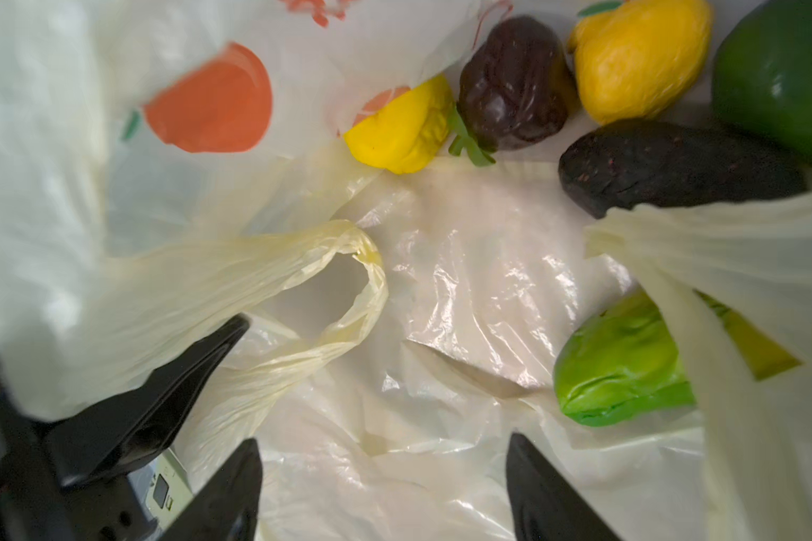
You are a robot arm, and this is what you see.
Is the long green fruit at (620, 374) lost if only the left half of the frame is kept?
Answer:
yes
If the gripper moved right, as seen from its wrist camera, would that carry it toward the long green fruit at (620, 374)?
Answer:
yes
